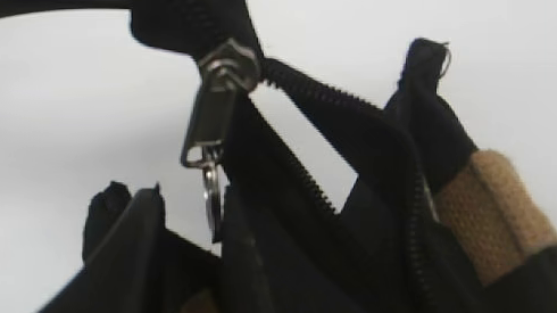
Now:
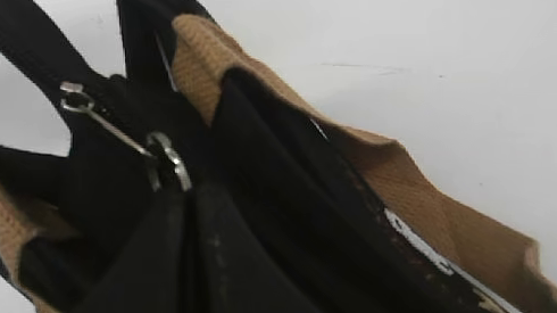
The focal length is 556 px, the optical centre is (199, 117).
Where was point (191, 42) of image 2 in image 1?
[497, 191]
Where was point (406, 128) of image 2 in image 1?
out of view
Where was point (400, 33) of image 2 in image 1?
out of view
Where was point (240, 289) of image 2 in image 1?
on the gripper
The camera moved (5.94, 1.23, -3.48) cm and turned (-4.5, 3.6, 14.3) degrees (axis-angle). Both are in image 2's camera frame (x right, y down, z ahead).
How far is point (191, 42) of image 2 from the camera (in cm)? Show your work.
Match in image 1: (497, 191)
Lens distortion: small
Corrected for the turn = (497, 191) rotated by (4.5, -3.6, -14.3) degrees = (456, 77)
Parallax in x = 456 - 191 = 265 px
Pixels from centre = 456 - 199 = 257 px
Depth = (focal length * move right - pixels from centre * move ahead) / parallax = (556 * 5.94 - 257 * (-3.48)) / 265 = (3302.64 - (-894.36)) / 265 = 4197 / 265 = 15.8 cm
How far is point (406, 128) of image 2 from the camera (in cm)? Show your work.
Match in image 1: out of view, so can't triangulate
Depth: about 31.0 cm
